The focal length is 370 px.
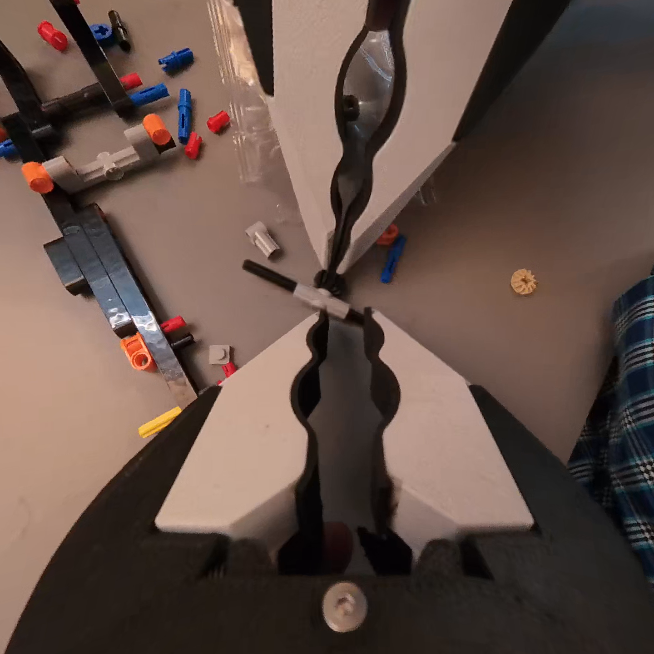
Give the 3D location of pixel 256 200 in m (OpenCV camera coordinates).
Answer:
(-0.031, -0.057, 0.172)

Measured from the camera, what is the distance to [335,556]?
142mm

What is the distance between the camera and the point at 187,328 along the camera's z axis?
15.6 cm

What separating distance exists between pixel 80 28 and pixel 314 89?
0.396 feet

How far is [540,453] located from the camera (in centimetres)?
7.2

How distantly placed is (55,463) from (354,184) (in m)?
0.170

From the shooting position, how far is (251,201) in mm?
172

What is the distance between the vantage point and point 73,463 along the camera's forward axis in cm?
14.1

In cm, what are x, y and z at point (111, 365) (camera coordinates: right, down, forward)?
(-8.5, 1.6, 15.0)

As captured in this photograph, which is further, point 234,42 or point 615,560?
point 234,42

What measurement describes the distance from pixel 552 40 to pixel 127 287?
26.0cm

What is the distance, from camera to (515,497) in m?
0.063

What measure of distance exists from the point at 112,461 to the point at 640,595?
0.159 m

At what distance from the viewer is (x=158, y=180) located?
0.169 meters

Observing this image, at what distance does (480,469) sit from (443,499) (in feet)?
0.036

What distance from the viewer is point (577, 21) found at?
0.217 meters

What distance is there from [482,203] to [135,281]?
16.3 cm

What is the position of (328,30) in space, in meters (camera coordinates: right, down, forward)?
(0.001, -0.077, 0.102)

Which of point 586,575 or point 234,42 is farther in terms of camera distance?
point 234,42

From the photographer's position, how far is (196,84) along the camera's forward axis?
0.596 ft

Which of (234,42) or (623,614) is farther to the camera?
(234,42)
